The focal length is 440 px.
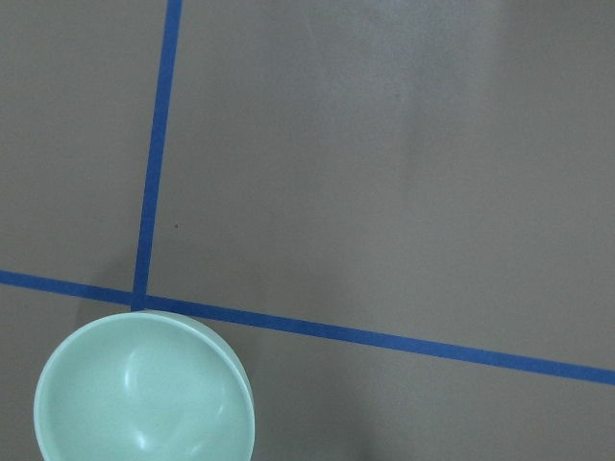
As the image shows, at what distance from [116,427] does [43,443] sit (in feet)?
0.154

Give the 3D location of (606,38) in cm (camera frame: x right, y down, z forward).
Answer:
(18.9, -12.0, 27.8)

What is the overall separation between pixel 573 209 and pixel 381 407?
0.608 feet

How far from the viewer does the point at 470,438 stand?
30.9cm

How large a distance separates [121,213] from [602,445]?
36.9 centimetres

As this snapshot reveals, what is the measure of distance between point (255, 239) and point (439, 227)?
12.5 centimetres

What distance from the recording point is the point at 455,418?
30.8 centimetres

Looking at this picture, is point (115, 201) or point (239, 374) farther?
point (115, 201)

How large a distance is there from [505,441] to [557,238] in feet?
0.475

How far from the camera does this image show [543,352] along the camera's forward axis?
0.300 meters

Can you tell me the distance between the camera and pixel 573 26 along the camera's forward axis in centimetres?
27.8

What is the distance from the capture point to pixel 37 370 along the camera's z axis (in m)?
0.326

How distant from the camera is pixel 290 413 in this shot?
1.039 feet

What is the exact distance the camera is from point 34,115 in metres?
0.309

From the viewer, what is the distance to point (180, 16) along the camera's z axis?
0.296 meters

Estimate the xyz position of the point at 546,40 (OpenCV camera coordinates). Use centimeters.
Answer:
(15.1, -12.0, 28.0)

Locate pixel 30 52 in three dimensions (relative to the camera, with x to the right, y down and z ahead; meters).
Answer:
(-0.192, -0.122, 0.305)

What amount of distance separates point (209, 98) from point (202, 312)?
0.487 feet

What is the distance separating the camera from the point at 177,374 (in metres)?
0.310

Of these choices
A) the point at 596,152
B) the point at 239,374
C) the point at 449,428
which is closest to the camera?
the point at 239,374

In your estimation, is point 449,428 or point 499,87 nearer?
point 499,87

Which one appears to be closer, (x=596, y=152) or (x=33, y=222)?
(x=596, y=152)

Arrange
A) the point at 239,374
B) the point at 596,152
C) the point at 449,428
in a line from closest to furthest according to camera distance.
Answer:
the point at 239,374, the point at 596,152, the point at 449,428
